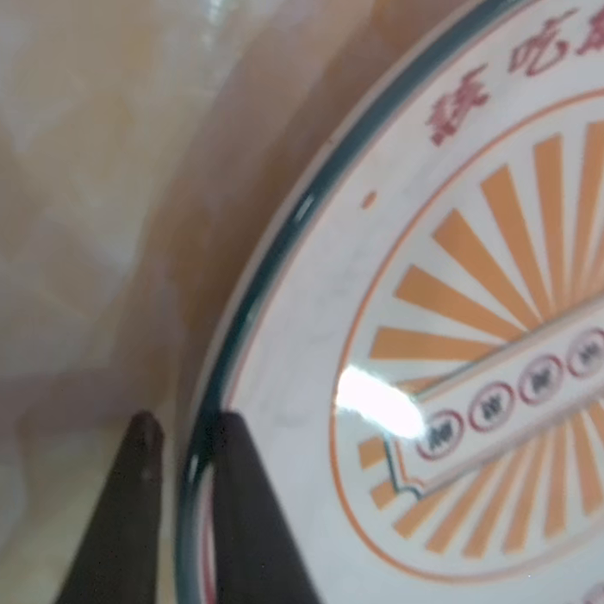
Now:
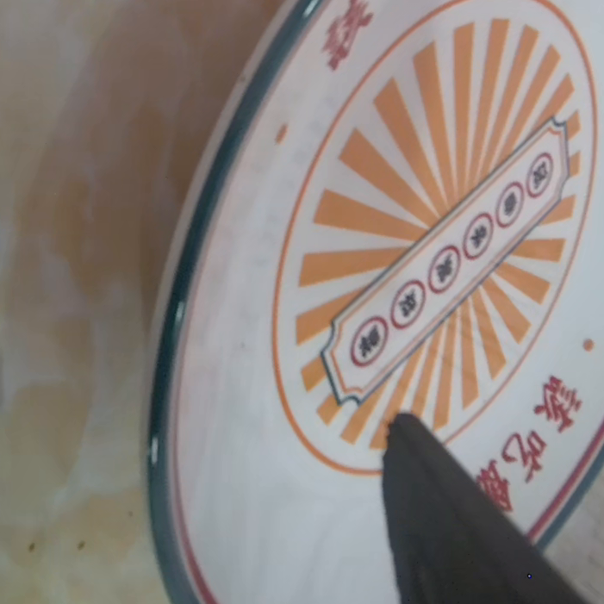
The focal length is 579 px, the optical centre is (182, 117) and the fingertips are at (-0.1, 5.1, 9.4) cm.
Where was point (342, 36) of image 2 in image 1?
[450, 113]
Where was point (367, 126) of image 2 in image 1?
[469, 208]
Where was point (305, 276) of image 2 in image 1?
[376, 350]
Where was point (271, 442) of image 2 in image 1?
[316, 509]
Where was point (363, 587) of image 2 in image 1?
out of view
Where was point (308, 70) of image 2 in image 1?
[406, 140]
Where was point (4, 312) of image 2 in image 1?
[113, 331]
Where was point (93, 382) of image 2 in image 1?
[169, 415]
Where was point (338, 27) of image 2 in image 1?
[446, 103]
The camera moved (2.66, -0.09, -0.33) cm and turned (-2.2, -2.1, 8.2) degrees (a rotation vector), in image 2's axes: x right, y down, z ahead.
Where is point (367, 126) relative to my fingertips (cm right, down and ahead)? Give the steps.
Match in image 1: (469, 208)
Lens distortion: small
With the camera's turn undone = (469, 208) rotated by (2.2, 2.1, -8.2) degrees = (503, 143)
Parallax in x = 503 − 367 = 136 px
Pixels from centre = 503 − 182 = 321 px
Depth = (focal length × move right − pixels from centre × move ahead) / parallax = (579 × 2.66 − 321 × (-0.33)) / 136 = (1540.14 − (-105.93)) / 136 = 1646.07 / 136 = 12.1 cm
Right of the camera = (x − centre x) × depth / focal length = (367 − 182) × 12.1 / 579 = 3.9 cm
Down from the camera = (y − centre y) × depth / focal length = (126 − 117) × 12.1 / 579 = 0.2 cm
Offset = (right, down, depth) − fingertips = (3.9, 0.2, 12.1) − (-0.1, 5.1, 9.4) = (4.0, -4.9, 2.7) cm
Between the fingers? no
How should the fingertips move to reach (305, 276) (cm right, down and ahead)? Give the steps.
Match in image 1: (376, 350)
Lens distortion: small
With the camera's turn undone = (376, 350) rotated by (2.2, 2.1, -8.2) degrees = (427, 296)
Parallax in x = 427 − 305 = 122 px
Pixels from centre = 427 − 182 = 245 px
Depth = (focal length × move right − pixels from centre × move ahead) / parallax = (579 × 2.66 − 245 × (-0.33)) / 122 = (1540.14 − (-80.85)) / 122 = 1620.99 / 122 = 13.3 cm
Right of the camera ≈ 2.8 cm
Down from the camera ≈ 3.4 cm
Offset = (right, down, depth) − fingertips = (2.8, 3.4, 13.3) − (-0.1, 5.1, 9.4) = (2.9, -1.7, 3.9) cm
Between the fingers? no
